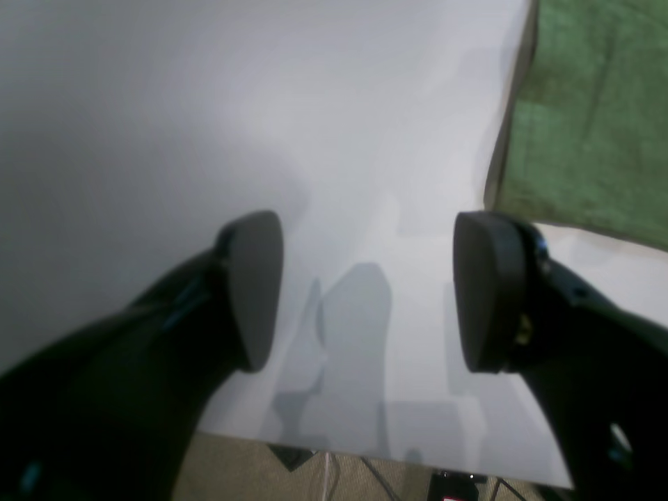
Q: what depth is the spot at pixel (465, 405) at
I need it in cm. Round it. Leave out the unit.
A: 16
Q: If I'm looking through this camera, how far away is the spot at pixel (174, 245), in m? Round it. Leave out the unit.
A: 0.17
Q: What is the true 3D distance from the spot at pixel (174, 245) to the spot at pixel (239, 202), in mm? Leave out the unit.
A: 33
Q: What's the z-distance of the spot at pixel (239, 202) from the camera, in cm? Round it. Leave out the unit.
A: 17
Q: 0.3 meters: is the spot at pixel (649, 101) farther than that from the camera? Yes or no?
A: no
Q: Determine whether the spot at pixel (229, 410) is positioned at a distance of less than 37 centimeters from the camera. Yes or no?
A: yes
